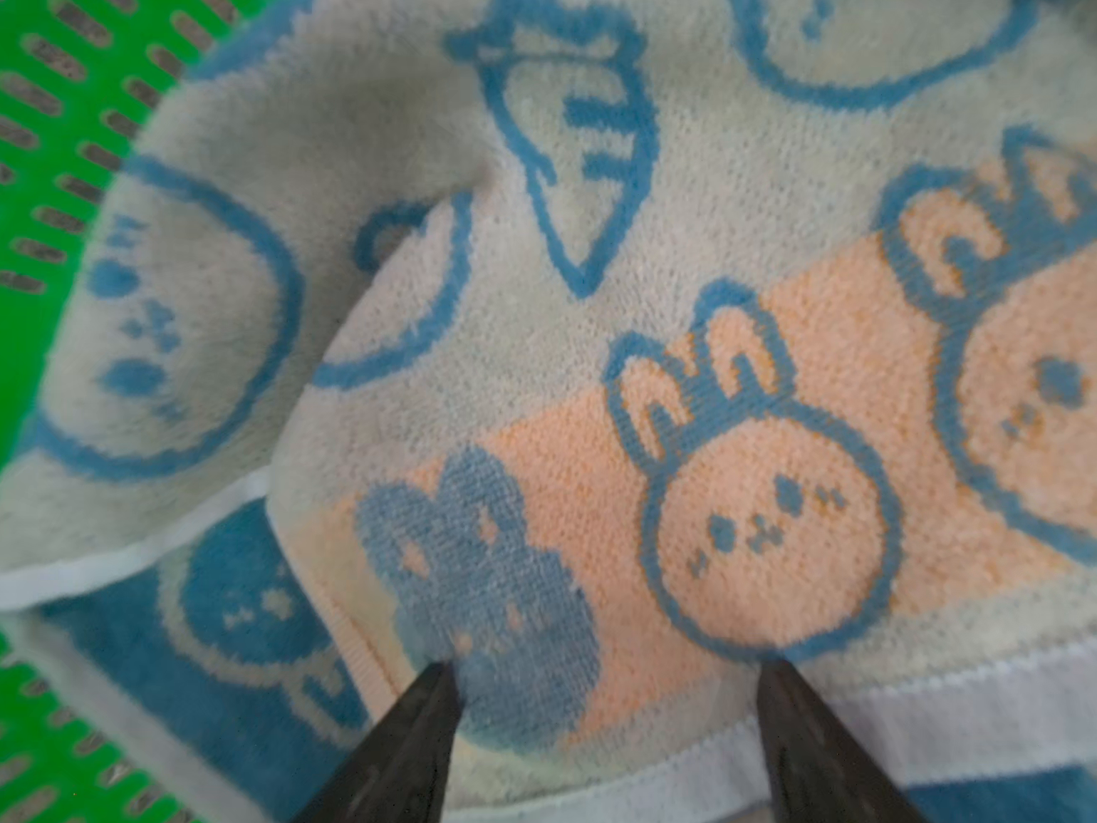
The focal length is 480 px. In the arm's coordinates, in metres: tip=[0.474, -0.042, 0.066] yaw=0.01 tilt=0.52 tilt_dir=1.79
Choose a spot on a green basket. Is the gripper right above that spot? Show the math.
Green basket: at (55, 65)
Going straight down, the gripper lands at: (599, 690)
Offset right in the image ≈ -0.085 m
Offset up in the image ≈ 0.104 m
Image right, in the arm's axes = (cos(yaw), sin(yaw)) = (cos(0.01), sin(0.01)) = (1.000, 0.010)
Image up, in the arm's axes = (-sin(yaw), cos(yaw)) = (-0.010, 1.000)
Move = offset right * image right + offset up * image up = -0.085 * (1.000, 0.010) + 0.104 * (-0.010, 1.000) = (-0.086, 0.103) m
Target = tip + move = (0.474, -0.042) + (-0.086, 0.103) = (0.388, 0.061) m
Length of the move = sqrt((-0.086)^2 + 0.103^2) = 0.134 m
Lined up (within 0.02 m)? 0.134 >= 0.02, so no
